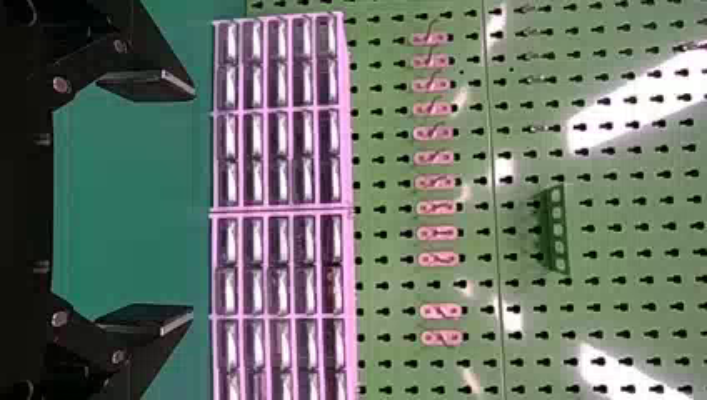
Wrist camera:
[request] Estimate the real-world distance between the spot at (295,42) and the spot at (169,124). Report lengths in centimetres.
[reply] about 24.9 cm
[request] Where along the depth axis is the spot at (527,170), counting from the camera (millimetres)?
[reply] about 700 mm
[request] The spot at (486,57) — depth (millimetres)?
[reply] about 724 mm
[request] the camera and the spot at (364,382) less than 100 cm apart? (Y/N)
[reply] Y
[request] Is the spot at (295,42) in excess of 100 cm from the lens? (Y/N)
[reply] N
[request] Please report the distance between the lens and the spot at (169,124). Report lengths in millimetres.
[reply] about 489 mm
